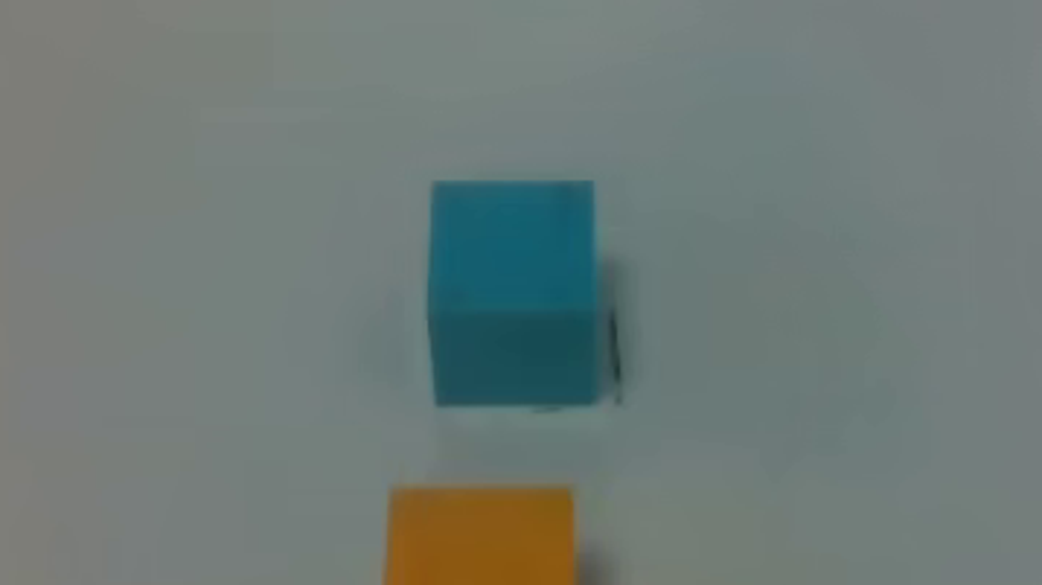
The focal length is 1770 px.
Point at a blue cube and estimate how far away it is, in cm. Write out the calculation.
Location: (513, 283)
Edges: (513, 184), (513, 406)
Span in the image = 406 − 184 = 222 px
True span ≈ 5.5 cm
Depth = focal length × true span ÷ span in the image = 1770 × 5.5 ÷ 222 = 43.9 cm
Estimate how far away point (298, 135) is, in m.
0.500
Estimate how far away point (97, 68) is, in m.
0.515
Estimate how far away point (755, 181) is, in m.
0.492
